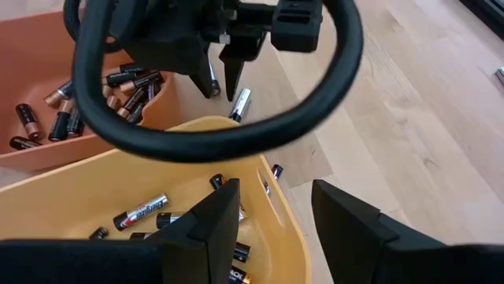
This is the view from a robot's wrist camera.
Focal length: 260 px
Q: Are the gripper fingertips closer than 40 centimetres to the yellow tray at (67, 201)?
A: yep
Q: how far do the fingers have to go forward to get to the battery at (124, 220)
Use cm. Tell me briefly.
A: Estimated 9.2 centimetres.
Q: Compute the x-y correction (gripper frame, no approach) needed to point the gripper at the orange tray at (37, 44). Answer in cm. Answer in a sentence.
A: Shift 24.8 centimetres left and 5.9 centimetres up.
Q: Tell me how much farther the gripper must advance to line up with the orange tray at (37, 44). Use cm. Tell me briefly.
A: About 19.9 centimetres along the axis.
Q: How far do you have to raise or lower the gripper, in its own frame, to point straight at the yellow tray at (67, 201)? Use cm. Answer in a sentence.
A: Move the gripper 5.9 centimetres down.
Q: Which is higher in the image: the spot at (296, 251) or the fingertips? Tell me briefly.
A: In the image, the fingertips appear higher than the spot at (296, 251).
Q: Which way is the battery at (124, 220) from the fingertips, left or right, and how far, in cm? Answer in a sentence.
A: I'd say 12.7 centimetres left.
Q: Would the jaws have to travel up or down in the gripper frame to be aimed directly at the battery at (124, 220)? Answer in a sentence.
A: The gripper should go down.
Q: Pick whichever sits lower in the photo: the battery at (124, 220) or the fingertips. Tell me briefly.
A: In the photo, the battery at (124, 220) appears lower than the fingertips.
